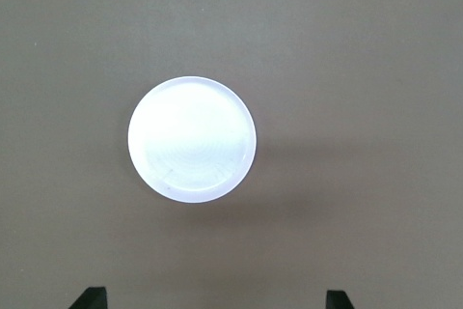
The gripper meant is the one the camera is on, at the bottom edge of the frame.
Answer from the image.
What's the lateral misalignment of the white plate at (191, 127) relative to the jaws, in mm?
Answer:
Left by 63 millimeters.
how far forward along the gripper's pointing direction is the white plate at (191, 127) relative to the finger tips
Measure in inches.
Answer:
About 16 inches.
